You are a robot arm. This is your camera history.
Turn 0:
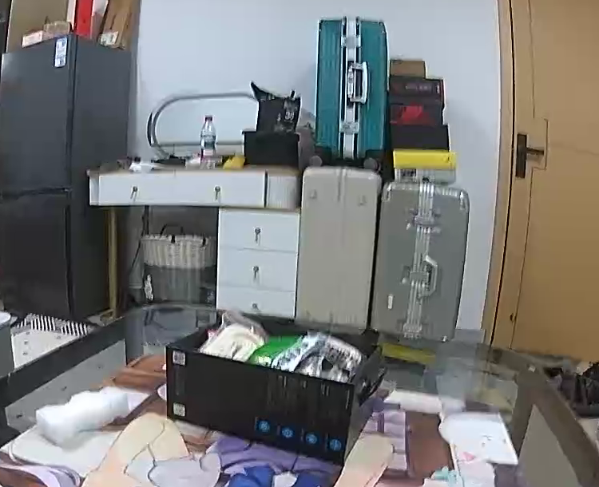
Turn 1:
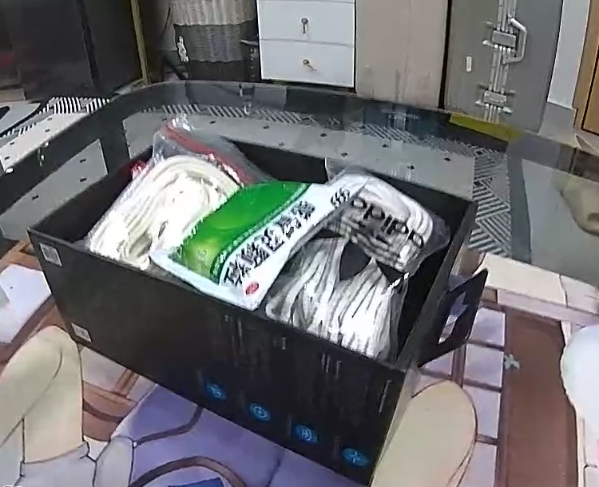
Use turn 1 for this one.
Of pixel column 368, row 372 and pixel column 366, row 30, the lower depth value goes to pixel column 368, row 372.
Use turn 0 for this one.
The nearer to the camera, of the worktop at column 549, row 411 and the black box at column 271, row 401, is the black box.
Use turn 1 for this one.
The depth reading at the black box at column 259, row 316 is 0.5 ft.
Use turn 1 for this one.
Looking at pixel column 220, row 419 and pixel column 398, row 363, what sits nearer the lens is pixel column 398, row 363.
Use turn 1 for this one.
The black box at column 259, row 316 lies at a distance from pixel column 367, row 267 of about 0.2 ft.
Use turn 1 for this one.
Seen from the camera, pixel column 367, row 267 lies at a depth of 0.6 ft.
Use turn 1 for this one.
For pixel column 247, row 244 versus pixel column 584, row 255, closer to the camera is pixel column 247, row 244.
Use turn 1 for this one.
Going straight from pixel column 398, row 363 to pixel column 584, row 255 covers 1.0 ft.
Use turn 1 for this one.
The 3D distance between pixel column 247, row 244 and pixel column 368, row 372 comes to 0.2 ft.
